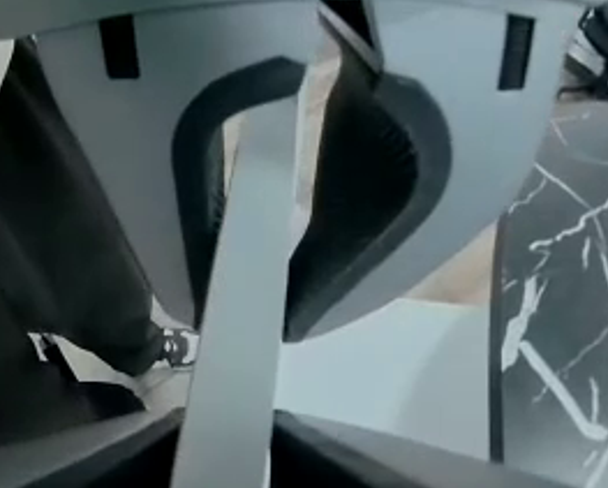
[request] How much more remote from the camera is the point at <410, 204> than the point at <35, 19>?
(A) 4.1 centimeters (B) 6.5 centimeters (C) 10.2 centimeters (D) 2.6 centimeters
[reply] A
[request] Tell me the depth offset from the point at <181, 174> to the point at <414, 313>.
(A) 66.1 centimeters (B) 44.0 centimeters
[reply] B
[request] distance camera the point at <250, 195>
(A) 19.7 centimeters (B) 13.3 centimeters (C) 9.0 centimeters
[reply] C
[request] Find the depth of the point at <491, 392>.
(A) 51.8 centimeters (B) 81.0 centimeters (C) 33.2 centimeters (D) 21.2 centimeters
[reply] D
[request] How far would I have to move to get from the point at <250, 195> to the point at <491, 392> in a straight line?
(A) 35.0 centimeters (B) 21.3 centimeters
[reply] B
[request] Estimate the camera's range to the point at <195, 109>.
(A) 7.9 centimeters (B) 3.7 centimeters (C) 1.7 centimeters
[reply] A
